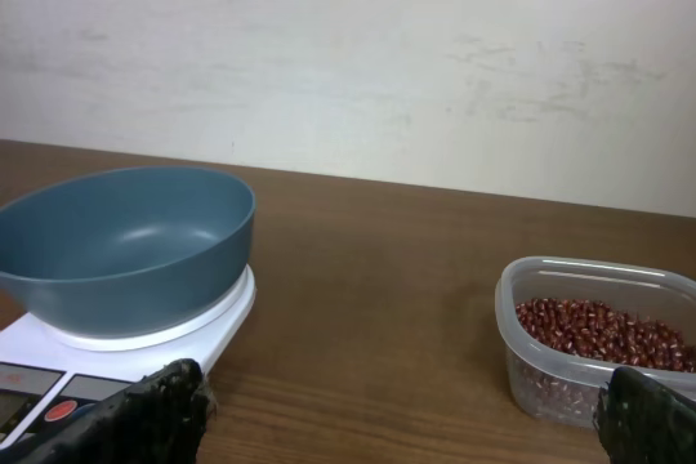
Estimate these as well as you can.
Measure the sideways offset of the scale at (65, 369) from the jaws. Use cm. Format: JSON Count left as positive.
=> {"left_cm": 22.6}
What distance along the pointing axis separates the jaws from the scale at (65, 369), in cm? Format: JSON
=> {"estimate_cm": 13.6}
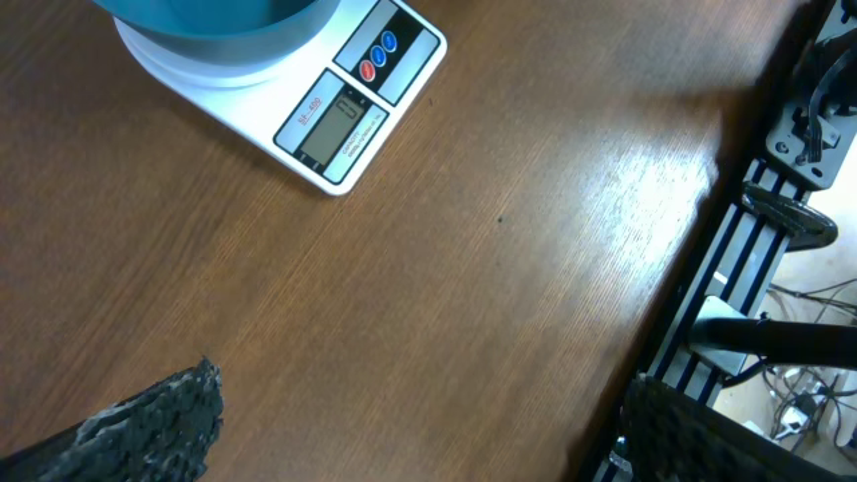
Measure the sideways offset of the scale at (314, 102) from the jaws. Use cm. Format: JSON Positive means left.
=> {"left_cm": 8.2}
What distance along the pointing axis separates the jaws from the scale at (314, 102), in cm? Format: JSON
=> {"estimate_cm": 25.0}
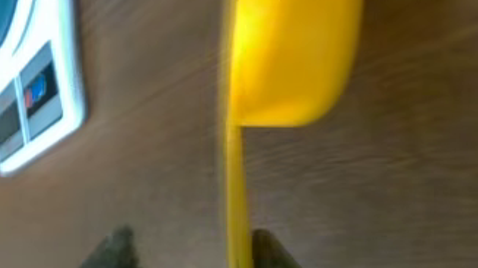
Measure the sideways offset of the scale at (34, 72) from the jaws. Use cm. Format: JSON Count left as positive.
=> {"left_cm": 11.9}
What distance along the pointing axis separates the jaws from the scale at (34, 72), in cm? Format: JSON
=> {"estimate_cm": 24.4}
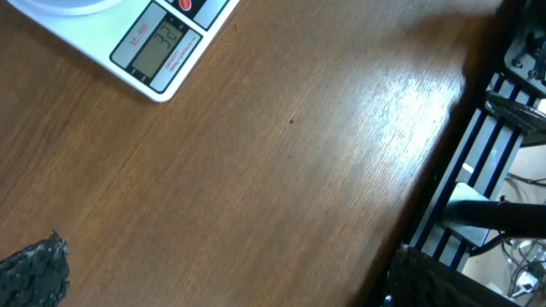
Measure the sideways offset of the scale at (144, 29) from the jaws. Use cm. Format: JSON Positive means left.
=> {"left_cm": 8.0}
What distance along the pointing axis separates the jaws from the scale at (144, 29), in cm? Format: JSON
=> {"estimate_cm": 24.9}
